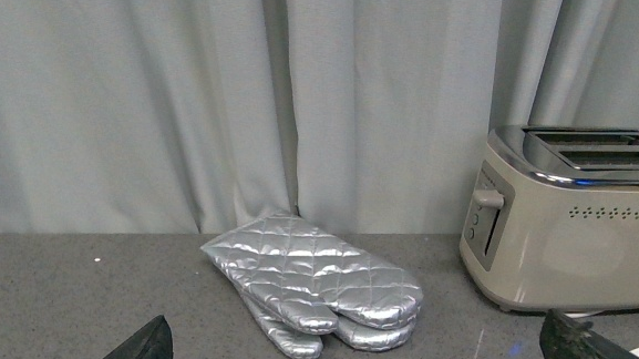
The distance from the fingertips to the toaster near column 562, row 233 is 442 mm.
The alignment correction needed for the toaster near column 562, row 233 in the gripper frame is 256 mm right and 153 mm down.
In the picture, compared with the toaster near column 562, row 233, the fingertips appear lower.
